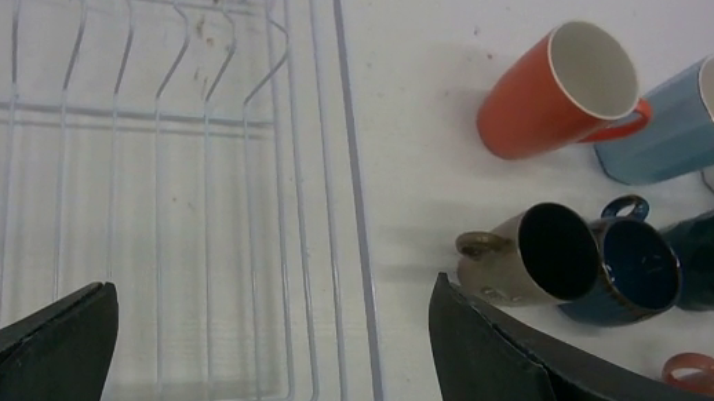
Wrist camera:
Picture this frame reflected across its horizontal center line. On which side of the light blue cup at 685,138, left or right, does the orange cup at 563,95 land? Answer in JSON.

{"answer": "left"}

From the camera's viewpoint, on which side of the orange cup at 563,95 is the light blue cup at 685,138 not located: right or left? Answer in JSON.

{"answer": "left"}

